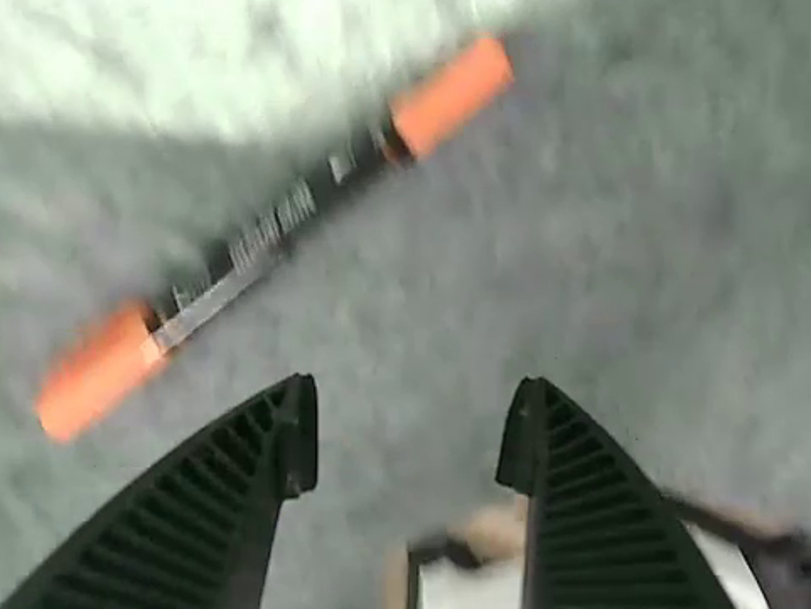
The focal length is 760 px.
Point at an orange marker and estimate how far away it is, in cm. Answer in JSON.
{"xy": [273, 237], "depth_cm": 18.2}
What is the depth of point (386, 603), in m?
0.241
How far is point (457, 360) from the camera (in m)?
0.200
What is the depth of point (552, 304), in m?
0.192
